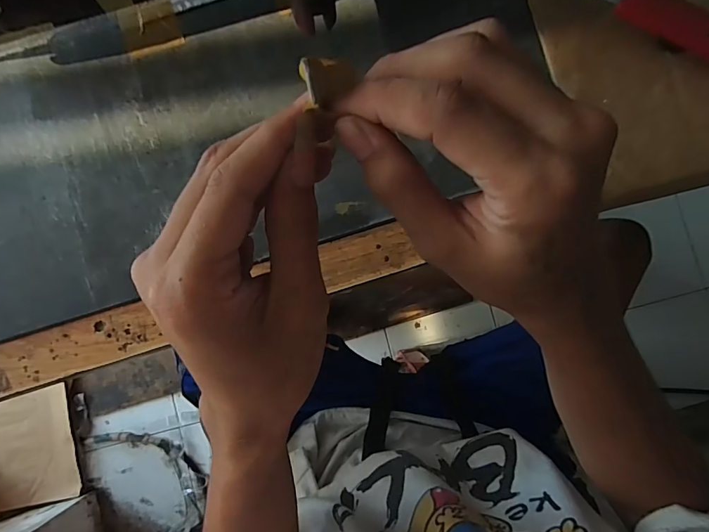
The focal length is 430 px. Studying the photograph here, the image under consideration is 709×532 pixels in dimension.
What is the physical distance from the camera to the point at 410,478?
0.35 m

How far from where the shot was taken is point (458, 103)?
0.440 ft

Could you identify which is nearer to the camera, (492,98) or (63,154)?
(492,98)

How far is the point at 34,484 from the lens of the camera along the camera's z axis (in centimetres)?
106.7

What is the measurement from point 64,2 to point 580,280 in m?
0.36

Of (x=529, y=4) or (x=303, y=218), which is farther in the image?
(x=529, y=4)

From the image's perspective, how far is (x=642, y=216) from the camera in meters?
1.29

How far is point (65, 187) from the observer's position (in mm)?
304

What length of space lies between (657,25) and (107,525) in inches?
55.15

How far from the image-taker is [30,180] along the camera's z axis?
0.30 meters

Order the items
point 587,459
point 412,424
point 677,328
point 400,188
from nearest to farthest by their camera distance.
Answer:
point 400,188 → point 587,459 → point 412,424 → point 677,328

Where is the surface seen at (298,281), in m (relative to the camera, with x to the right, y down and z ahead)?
(-0.021, 0.006, 0.161)

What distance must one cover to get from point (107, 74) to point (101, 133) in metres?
0.04

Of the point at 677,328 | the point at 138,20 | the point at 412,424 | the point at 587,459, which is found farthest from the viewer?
the point at 677,328

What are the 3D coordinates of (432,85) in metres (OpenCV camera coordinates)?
(0.024, -0.055, 0.137)

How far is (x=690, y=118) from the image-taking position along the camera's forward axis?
32.0cm

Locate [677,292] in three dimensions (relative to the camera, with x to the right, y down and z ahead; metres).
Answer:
(0.955, 0.084, 1.280)

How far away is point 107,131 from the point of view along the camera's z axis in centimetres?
31.1

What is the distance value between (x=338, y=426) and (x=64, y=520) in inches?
35.64

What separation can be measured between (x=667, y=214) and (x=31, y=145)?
1449 mm

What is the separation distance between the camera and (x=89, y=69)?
317 millimetres

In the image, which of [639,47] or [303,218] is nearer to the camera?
[303,218]

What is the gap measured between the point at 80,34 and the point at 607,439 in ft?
1.47
